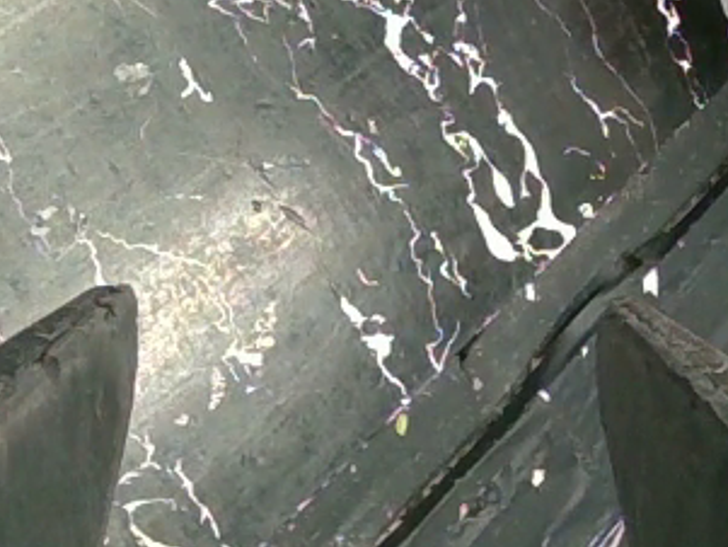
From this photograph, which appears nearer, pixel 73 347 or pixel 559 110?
pixel 73 347

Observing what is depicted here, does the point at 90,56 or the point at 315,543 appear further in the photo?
the point at 315,543

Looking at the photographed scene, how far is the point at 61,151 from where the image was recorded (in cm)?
30.8

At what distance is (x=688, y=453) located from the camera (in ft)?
0.347

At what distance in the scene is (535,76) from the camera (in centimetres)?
40.5

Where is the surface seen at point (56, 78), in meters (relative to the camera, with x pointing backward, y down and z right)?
(-0.307, -0.058, -0.091)

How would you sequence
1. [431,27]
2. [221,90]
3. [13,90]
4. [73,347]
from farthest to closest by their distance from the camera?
[431,27]
[221,90]
[13,90]
[73,347]

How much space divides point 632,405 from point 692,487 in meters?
0.024

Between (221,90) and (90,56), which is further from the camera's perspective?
(221,90)

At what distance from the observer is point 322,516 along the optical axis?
0.352m

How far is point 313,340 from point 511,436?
0.094 metres

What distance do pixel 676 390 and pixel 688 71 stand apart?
1.221 feet

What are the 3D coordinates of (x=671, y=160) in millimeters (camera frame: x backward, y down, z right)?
(-446, -49, 132)

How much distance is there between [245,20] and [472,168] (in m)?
0.102

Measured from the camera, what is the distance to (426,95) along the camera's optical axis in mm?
377

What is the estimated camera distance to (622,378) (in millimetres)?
133

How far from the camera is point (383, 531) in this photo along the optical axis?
1.201 ft

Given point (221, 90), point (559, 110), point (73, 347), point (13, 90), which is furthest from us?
point (559, 110)

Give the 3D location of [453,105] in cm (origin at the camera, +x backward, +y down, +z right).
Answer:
(-38.3, -6.2, 3.3)

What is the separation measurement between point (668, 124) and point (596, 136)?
4.3 centimetres

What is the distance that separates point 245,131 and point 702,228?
22.1cm

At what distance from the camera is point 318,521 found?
1.154 ft

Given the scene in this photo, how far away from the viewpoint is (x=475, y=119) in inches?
15.29
